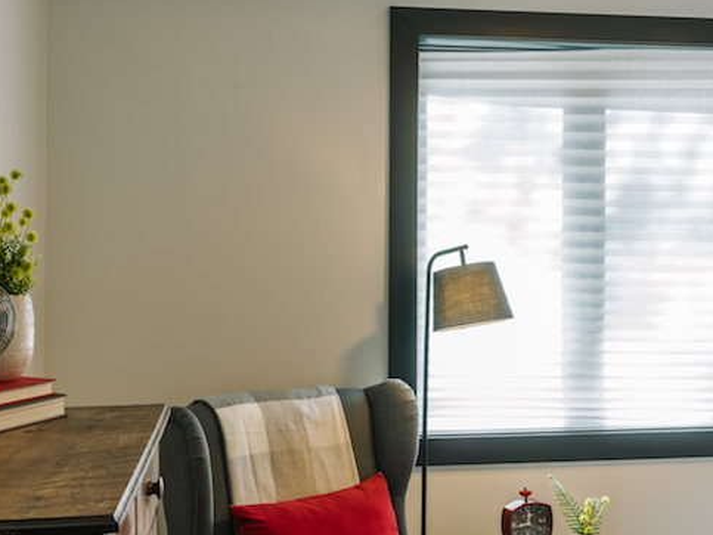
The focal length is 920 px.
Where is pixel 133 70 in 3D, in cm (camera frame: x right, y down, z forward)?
(-70, -63, 297)

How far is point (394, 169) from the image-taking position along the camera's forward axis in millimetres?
2999

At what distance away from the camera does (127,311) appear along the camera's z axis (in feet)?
9.81

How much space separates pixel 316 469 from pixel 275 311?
591 millimetres

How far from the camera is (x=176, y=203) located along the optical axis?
9.80 ft

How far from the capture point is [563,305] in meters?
3.11

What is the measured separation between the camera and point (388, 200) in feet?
9.88

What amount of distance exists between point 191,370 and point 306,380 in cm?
37

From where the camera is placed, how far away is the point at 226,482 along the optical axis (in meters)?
2.48

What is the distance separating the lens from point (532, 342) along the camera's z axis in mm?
3123

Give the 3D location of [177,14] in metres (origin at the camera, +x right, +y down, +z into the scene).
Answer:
(-0.57, -0.81, 2.97)

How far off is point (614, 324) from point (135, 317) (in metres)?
1.59

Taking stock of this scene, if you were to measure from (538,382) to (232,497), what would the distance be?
1161 mm

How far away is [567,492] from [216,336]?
49.6 inches

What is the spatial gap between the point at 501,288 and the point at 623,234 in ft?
2.16

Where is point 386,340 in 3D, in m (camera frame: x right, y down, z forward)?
(0.10, 0.24, 3.05)

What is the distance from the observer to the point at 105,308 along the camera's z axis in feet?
9.80

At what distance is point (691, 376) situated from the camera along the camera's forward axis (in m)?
3.13
